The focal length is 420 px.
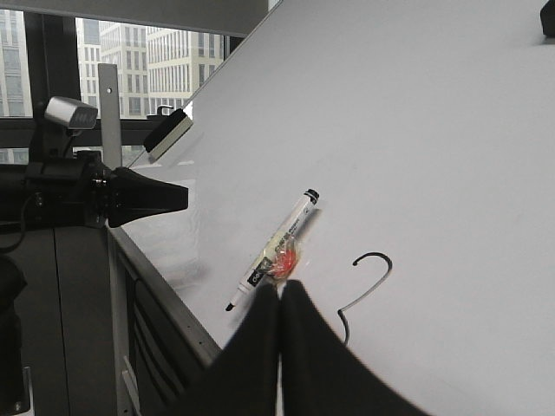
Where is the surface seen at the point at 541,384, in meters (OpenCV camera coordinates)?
(0.133, 0.095, 0.219)

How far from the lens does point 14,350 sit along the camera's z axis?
1.414ft

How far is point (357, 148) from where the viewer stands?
0.45 m

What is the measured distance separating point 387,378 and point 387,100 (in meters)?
0.30

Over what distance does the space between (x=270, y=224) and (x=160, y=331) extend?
18.2 centimetres

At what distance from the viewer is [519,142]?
1.058 feet

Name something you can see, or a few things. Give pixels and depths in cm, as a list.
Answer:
- eraser [169,134]: 85.9 cm
- marker [273,251]: 39.2 cm

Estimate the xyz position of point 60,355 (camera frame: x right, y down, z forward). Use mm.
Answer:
(-503, 357, 976)

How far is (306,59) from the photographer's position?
691mm

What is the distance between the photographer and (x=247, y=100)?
2.457 ft

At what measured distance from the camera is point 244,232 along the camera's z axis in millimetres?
485

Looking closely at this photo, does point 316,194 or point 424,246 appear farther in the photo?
point 316,194

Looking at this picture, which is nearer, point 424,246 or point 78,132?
point 424,246

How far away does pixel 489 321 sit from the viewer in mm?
254

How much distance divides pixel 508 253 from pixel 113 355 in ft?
3.29

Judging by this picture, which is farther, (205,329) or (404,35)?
(404,35)

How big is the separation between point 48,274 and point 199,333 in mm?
676

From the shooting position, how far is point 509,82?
368mm
